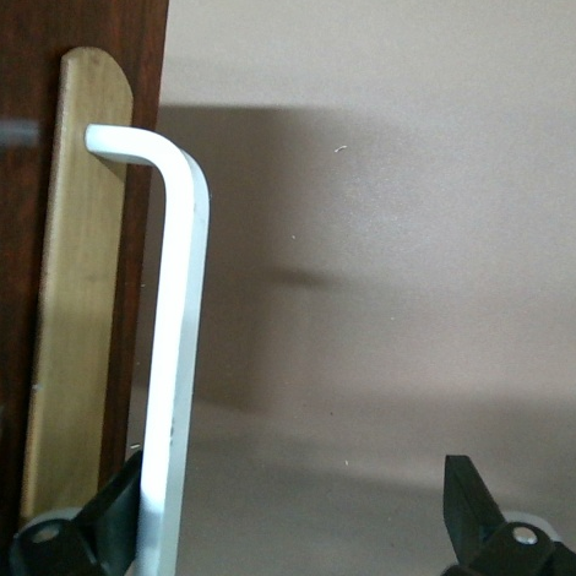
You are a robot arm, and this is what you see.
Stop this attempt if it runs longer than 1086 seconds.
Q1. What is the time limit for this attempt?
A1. 1086 seconds

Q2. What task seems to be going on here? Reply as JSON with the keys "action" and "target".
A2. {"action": "reach for or grasp", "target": "white handle"}

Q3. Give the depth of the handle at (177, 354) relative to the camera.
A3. approximately 0.120 m

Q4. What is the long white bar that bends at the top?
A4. It is a handle fixed to a light wooden strip.

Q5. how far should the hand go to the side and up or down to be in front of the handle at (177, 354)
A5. 0.030 m left and 0.049 m up

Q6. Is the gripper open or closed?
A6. The gripper is open, with its two black fingers wide apart.

